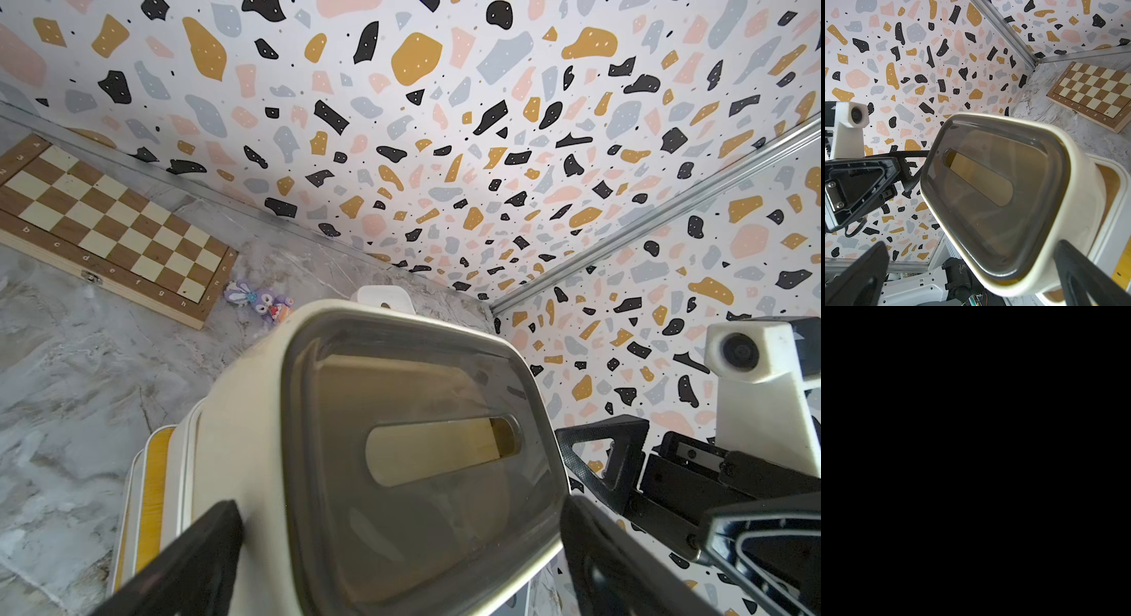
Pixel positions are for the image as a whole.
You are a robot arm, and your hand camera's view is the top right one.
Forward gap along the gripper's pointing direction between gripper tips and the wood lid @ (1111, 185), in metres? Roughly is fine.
0.05

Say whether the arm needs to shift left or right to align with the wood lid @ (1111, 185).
right

